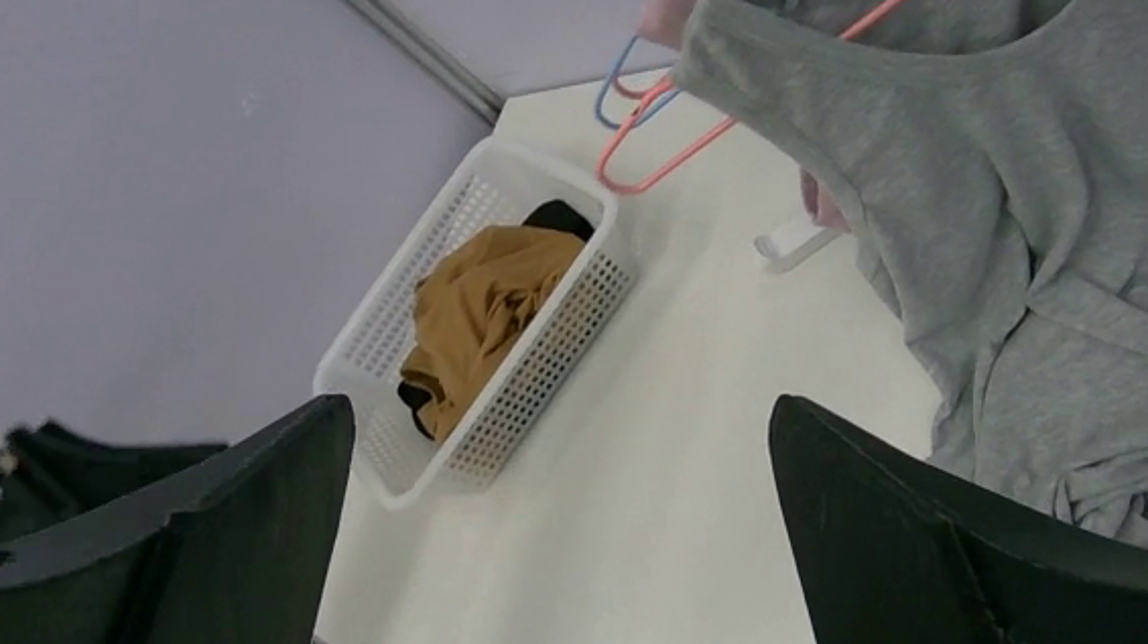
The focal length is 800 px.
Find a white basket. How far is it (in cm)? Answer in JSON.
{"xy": [504, 179], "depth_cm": 88.5}
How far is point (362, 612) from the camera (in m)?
0.817
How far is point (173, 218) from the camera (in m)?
0.820
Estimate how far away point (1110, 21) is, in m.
0.351
